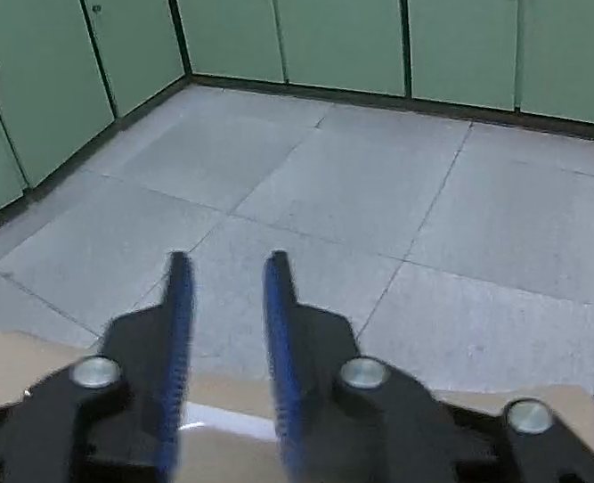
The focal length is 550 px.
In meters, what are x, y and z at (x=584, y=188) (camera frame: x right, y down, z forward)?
(0.789, -0.109, 1.343)

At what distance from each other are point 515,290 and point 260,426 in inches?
39.11

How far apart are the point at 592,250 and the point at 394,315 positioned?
1.692 feet

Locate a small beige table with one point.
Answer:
(586, 422)

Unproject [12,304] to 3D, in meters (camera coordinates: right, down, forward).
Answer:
(-0.710, 0.185, 1.251)

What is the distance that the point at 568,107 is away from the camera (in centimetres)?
147.6

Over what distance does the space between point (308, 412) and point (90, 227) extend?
151.4 centimetres

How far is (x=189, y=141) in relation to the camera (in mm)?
1796

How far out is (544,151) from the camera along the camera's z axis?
149.8 cm

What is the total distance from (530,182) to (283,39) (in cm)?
98.0

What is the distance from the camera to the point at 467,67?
1.57 metres

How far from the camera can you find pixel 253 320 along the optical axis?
1.17m

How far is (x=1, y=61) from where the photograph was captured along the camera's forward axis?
1345 mm

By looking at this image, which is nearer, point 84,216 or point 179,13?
point 84,216

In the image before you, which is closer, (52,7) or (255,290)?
(255,290)

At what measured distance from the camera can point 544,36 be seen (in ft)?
4.52

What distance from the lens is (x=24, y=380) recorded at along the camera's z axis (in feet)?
1.46

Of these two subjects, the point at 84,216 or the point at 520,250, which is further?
the point at 84,216
